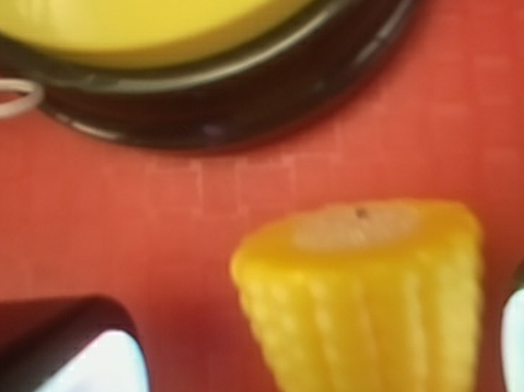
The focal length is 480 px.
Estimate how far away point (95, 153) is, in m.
0.087
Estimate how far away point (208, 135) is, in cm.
7.7
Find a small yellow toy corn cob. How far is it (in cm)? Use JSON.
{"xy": [360, 295], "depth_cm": 5.5}
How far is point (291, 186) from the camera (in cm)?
8.5
